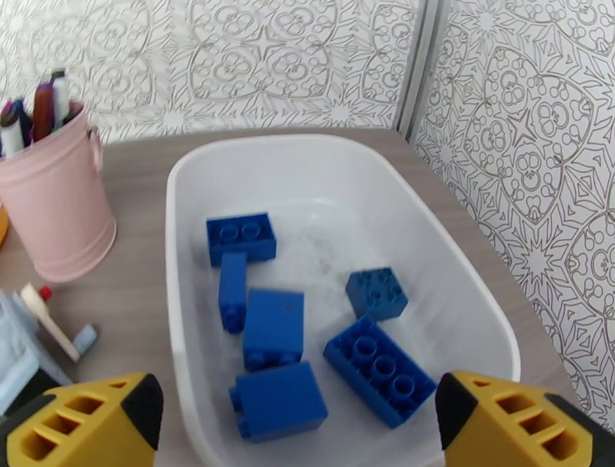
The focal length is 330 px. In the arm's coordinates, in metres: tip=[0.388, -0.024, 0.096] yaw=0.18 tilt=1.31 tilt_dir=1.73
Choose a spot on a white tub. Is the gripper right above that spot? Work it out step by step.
White tub: at (307, 165)
Spot straight below the gripper: (298, 445)
Offset right in the image: about 0.003 m
Offset up in the image: about 0.203 m
Image right, in the arm's axes = (cos(yaw), sin(yaw)) = (cos(0.18), sin(0.18)) = (0.984, 0.179)
Image up, in the arm's axes = (-sin(yaw), cos(yaw)) = (-0.179, 0.984)
Move = offset right * image right + offset up * image up = 0.003 * (0.984, 0.179) + 0.203 * (-0.179, 0.984) = (-0.033, 0.200) m
Goal = tip + move = (0.388, -0.024) + (-0.033, 0.200) = (0.355, 0.176) m
Length of the move = sqrt((-0.033)^2 + 0.200^2) = 0.203 m
Lined up (within 0.02 m)? 0.203 >= 0.02, so no
